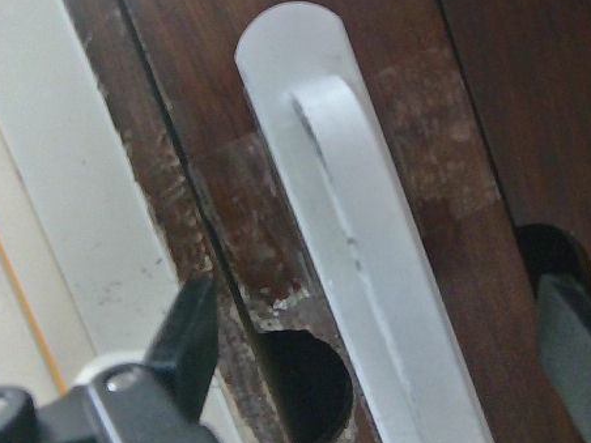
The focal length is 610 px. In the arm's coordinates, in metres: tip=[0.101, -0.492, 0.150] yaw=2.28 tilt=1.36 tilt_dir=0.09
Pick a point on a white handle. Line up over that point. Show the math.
White handle: at (354, 254)
Going straight down, the gripper lands at: (376, 280)
Offset right in the picture ~ -0.002 m
Offset up in the picture ~ 0.025 m
Picture right, in the arm's axes = (cos(yaw), sin(yaw)) = (cos(2.28), sin(2.28)) = (-0.651, 0.759)
Picture up, in the arm's axes = (-sin(yaw), cos(yaw)) = (-0.759, -0.651)
Move = offset right * picture right + offset up * picture up = -0.002 * (-0.651, 0.759) + 0.025 * (-0.759, -0.651) = (-0.018, -0.018) m
New position = tip + move = (0.101, -0.492) + (-0.018, -0.018) = (0.083, -0.510) m
Length of the move = sqrt((-0.018)**2 + (-0.018)**2) = 0.025 m
Lined up already (within 0.02 m)? 0.025 >= 0.02, so no
